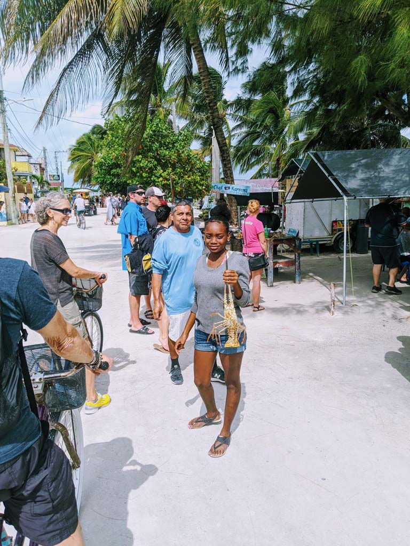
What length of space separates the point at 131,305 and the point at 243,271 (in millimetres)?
3078

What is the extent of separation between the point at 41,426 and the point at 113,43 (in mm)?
10049

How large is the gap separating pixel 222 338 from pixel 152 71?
887cm

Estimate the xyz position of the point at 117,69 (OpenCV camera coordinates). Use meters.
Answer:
(-2.08, -4.82, 10.14)

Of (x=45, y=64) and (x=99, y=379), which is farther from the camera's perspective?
(x=45, y=64)

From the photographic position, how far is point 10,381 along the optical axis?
1497mm

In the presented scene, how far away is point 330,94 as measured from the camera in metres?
8.04

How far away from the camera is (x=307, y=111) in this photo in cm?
920

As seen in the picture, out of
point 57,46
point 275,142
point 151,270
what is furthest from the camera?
point 275,142

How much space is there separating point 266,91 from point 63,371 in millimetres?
9038

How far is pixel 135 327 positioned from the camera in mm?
5875

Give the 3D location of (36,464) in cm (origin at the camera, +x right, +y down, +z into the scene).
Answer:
(-62, 70, 156)

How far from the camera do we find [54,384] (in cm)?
202

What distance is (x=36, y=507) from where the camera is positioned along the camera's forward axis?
158 centimetres

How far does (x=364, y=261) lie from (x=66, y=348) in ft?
34.4

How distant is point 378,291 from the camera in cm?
780

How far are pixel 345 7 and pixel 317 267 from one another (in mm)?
6258

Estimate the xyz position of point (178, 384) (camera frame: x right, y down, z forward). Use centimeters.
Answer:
(-27, 112, 427)

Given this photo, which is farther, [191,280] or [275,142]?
[275,142]

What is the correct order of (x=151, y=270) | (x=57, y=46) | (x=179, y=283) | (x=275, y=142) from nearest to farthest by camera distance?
1. (x=179, y=283)
2. (x=151, y=270)
3. (x=57, y=46)
4. (x=275, y=142)

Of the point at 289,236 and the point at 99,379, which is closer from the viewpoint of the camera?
the point at 99,379

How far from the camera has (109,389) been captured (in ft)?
13.9

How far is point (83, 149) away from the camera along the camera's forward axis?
46125mm
